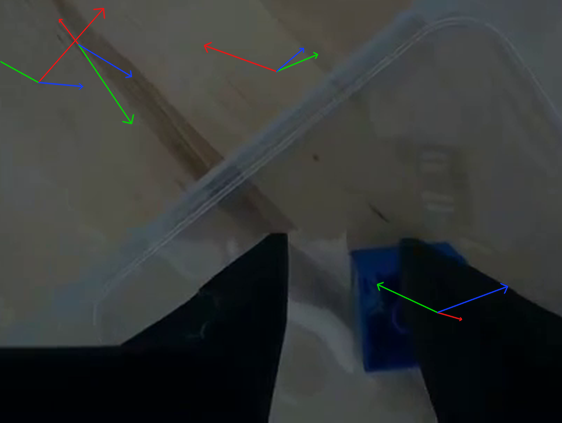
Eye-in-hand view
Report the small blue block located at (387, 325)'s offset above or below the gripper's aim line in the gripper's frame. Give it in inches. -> Should be 1.5 inches down.
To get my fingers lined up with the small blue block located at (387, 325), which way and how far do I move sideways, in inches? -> It's 0.6 inches right.
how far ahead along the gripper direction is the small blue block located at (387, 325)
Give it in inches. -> About 0.8 inches.
